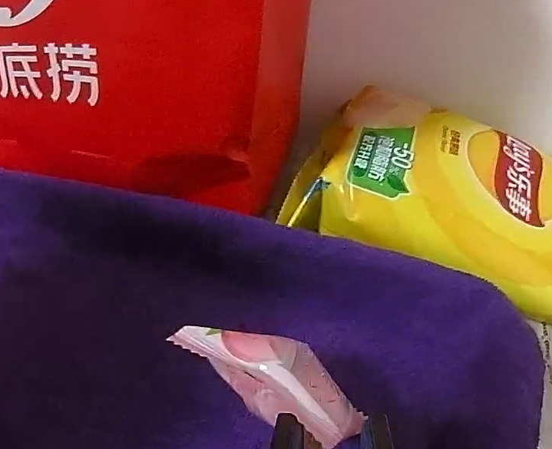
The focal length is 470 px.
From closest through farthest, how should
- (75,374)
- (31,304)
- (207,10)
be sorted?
(207,10), (75,374), (31,304)

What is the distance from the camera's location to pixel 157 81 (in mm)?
168

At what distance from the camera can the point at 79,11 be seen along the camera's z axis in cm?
15.5

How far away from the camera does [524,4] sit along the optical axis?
0.213 meters

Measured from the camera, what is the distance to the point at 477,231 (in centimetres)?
19.8

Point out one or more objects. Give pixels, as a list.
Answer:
- light pink packet (274, 373)

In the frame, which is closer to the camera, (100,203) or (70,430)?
(70,430)

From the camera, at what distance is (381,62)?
0.851 ft

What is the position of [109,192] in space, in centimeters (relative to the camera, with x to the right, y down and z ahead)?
(-7.4, -1.6, 20.3)

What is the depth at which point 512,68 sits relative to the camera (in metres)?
0.240

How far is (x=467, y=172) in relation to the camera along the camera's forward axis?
0.213 meters

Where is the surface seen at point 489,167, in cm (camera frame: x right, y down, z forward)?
(10.4, -3.1, 21.8)

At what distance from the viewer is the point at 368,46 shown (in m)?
0.255

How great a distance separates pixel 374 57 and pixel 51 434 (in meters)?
0.246

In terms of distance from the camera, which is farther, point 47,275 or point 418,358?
point 47,275

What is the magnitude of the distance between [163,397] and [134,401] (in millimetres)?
12

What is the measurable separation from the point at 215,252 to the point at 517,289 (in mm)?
134

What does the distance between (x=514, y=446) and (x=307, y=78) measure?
22.4cm
